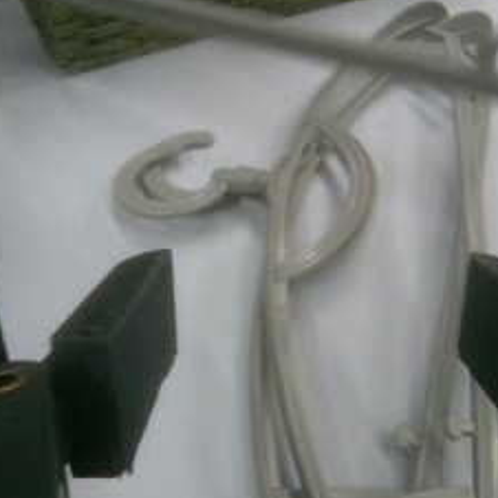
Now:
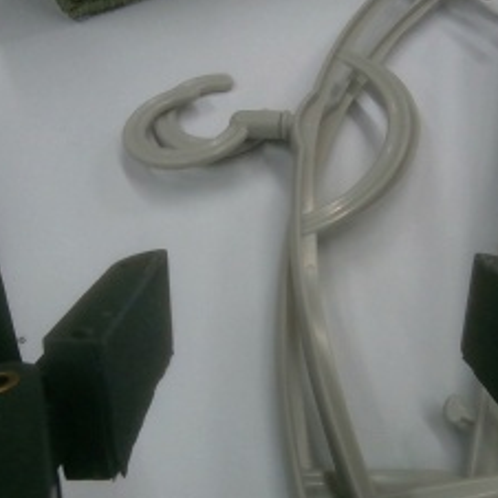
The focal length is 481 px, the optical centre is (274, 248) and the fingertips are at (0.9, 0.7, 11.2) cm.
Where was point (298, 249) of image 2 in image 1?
[271, 293]
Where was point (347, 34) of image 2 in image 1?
[316, 100]
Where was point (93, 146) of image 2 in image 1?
[85, 194]
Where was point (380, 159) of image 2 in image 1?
[344, 212]
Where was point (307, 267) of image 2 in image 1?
[278, 311]
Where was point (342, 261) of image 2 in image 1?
[309, 304]
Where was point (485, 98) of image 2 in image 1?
[435, 160]
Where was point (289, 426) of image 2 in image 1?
[261, 450]
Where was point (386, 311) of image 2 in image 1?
[347, 350]
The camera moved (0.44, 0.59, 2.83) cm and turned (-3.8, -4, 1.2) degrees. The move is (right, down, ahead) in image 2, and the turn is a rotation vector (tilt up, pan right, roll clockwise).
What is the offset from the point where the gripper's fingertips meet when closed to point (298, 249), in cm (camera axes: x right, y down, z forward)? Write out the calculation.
In image 1: (271, 293)
Lens distortion: small
Corrected for the turn = (271, 293) rotated by (3.8, 4, -1.2) degrees = (305, 261)
Parallax in y = 261 - 249 = 12 px
Pixels from centre = 261 - 248 = 13 px
Depth = (focal length * move down - pixels from centre * move ahead) / parallax = (481 * 0.59 - 13 * 2.83) / 12 = (283.79 - 36.79) / 12 = 247 / 12 = 20.6 cm
Right of the camera = (x - centre x) * depth / focal length = (298 - 274) * 20.6 / 481 = 1.0 cm
Down from the camera = (y - centre y) * depth / focal length = (249 - 248) * 20.6 / 481 = 0.0 cm
Offset = (right, down, depth) - fingertips = (1.0, 0.0, 20.6) - (0.9, 0.7, 11.2) = (0.1, -0.7, 9.4) cm
Would the fingertips close on that exact spot? no
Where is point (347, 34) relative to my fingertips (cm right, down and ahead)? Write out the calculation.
In image 1: (316, 100)
Lens distortion: small
Corrected for the turn = (316, 100) rotated by (3.8, 4, -1.2) degrees = (348, 62)
Parallax in y = 62 - 34 = 28 px
Pixels from centre = 62 - 248 = -186 px
Depth = (focal length * move down - pixels from centre * move ahead) / parallax = (481 * 0.59 - (-186) * 2.83) / 28 = (283.79 - (-526.38)) / 28 = 810.17 / 28 = 28.9 cm
Right of the camera = (x - centre x) * depth / focal length = (347 - 274) * 28.9 / 481 = 4.4 cm
Down from the camera = (y - centre y) * depth / focal length = (34 - 248) * 28.9 / 481 = -12.9 cm
Offset = (right, down, depth) - fingertips = (4.4, -12.9, 28.9) - (0.9, 0.7, 11.2) = (3.5, -13.6, 17.7) cm
Would the fingertips close on that exact spot? no
